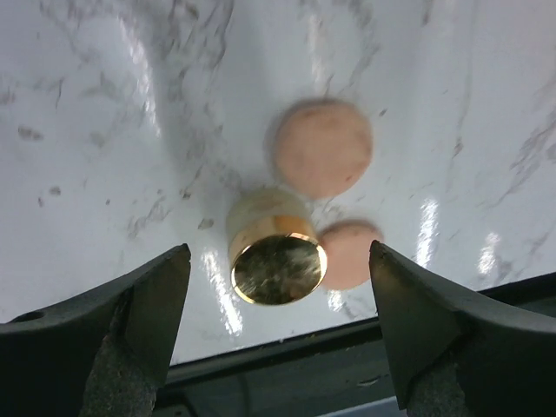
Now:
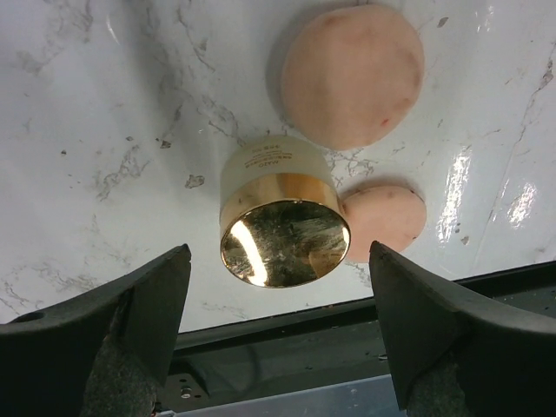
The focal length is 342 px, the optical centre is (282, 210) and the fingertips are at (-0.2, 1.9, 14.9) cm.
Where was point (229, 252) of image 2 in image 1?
[238, 274]
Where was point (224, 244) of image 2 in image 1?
[234, 268]
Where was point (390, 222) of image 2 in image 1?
[357, 254]
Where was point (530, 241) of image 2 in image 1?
[472, 270]
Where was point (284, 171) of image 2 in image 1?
[277, 213]
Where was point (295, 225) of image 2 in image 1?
[287, 252]
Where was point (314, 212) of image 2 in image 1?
[300, 242]
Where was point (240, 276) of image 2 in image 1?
[245, 294]
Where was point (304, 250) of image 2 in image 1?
[293, 273]
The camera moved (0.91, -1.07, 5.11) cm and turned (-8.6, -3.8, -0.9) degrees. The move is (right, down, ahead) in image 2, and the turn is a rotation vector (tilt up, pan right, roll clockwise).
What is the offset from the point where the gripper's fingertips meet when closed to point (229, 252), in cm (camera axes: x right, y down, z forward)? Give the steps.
In image 1: (238, 274)
Lens distortion: small
Without the rotation = (238, 274) rotated by (8.6, 3.8, 0.9) degrees = (261, 221)
Parallax in x = 261 - 229 = 32 px
Pixels from centre = 261 - 282 = -21 px
Depth = (focal length * move right - pixels from centre * move ahead) / parallax = (342 * 0.91 - (-21) * 5.11) / 32 = (311.22 - (-107.31)) / 32 = 418.53 / 32 = 13.1 cm
Right of the camera = (x - centre x) * depth / focal length = (229 - 282) * 13.1 / 342 = -2.0 cm
Down from the camera = (y - centre y) * depth / focal length = (252 - 210) * 13.1 / 342 = 1.6 cm
From the fingertips = (right, down, depth) - fingertips = (-2.0, 1.6, 13.1) - (-0.2, 1.9, 14.9) = (-1.8, -0.3, -1.8) cm
Between the fingers? maybe
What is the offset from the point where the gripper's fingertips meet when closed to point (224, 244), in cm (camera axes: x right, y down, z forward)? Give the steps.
In image 1: (234, 268)
Lens distortion: small
Without the rotation = (234, 268) rotated by (8.6, 3.8, 0.9) degrees = (257, 215)
Parallax in x = 257 - 224 = 33 px
Pixels from centre = 257 - 282 = -25 px
Depth = (focal length * move right - pixels from centre * move ahead) / parallax = (342 * 0.91 - (-25) * 5.11) / 33 = (311.22 - (-127.75)) / 33 = 438.97 / 33 = 13.3 cm
Right of the camera = (x - centre x) * depth / focal length = (224 - 282) * 13.3 / 342 = -2.3 cm
Down from the camera = (y - centre y) * depth / focal length = (244 - 210) * 13.3 / 342 = 1.3 cm
From the fingertips = (right, down, depth) - fingertips = (-2.3, 1.3, 13.3) - (-0.2, 1.9, 14.9) = (-2.1, -0.6, -1.6) cm
Between the fingers? maybe
